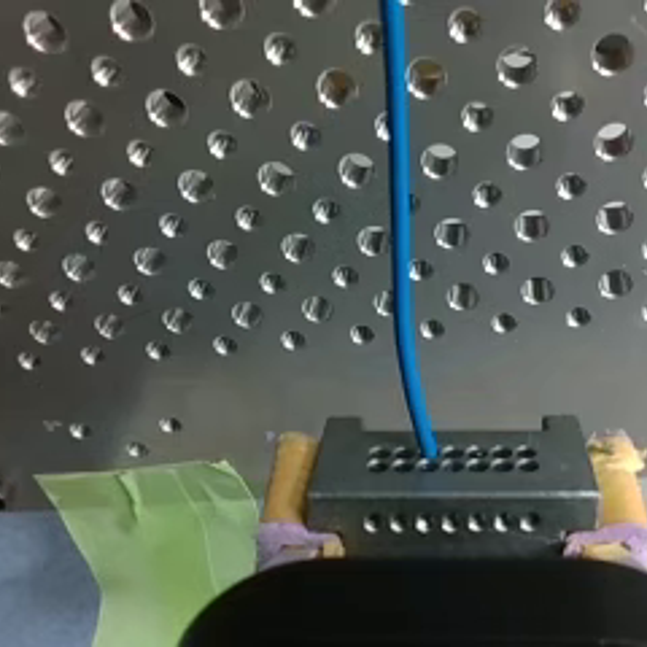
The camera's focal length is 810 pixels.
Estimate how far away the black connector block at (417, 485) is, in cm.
10.9
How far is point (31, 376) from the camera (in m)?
0.241
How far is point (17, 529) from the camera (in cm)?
32.0
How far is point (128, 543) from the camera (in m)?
0.289
